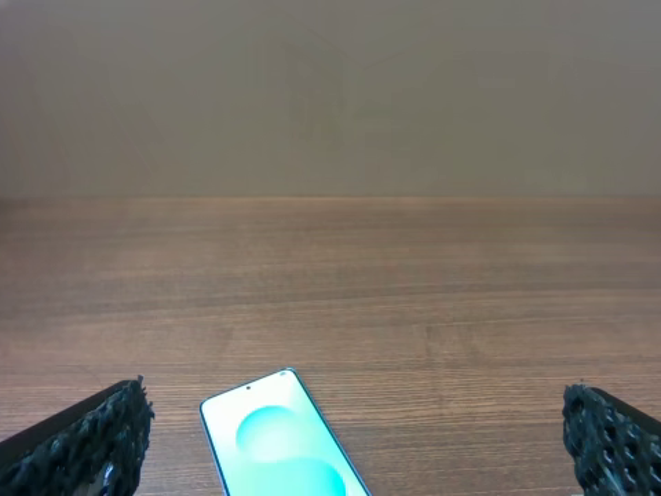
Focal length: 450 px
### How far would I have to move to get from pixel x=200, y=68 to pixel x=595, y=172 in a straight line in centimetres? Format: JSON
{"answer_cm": 53.8}

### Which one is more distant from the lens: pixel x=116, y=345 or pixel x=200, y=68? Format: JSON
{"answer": "pixel x=200, y=68"}

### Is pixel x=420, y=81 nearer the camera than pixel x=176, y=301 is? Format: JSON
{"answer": false}

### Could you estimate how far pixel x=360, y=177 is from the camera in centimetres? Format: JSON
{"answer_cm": 60.7}

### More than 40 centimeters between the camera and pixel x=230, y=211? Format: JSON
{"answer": true}

